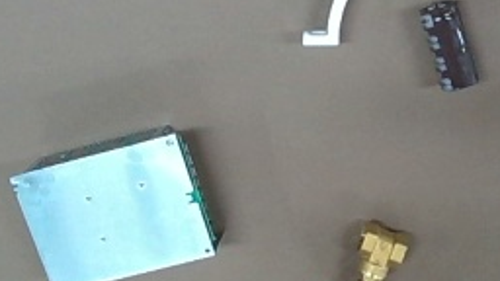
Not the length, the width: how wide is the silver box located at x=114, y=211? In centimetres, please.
13.0 centimetres
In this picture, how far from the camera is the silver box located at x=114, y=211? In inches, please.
22.0 inches
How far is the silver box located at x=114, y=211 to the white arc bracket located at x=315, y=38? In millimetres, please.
197 millimetres
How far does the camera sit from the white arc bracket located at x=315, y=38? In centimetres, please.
54.3 centimetres
